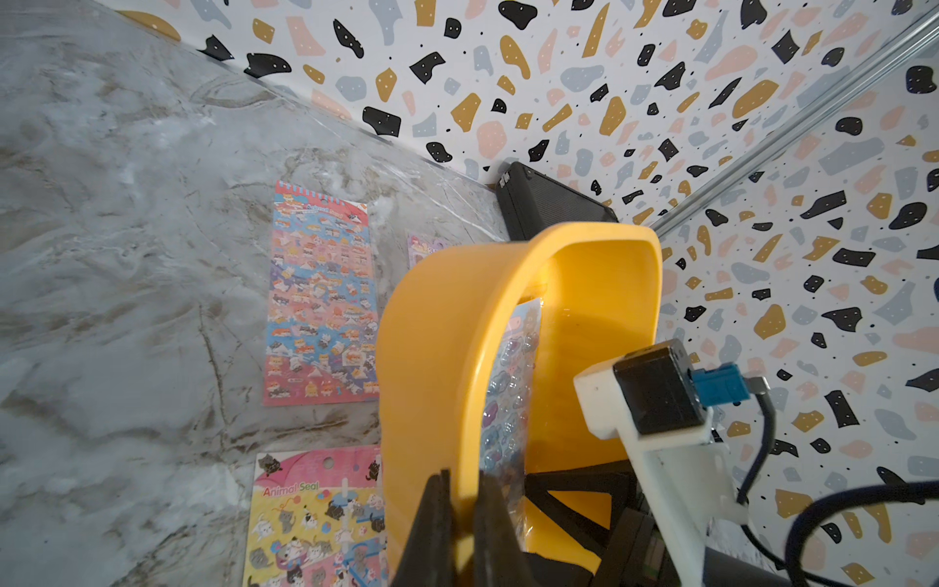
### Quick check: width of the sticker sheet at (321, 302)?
around 3.6 inches

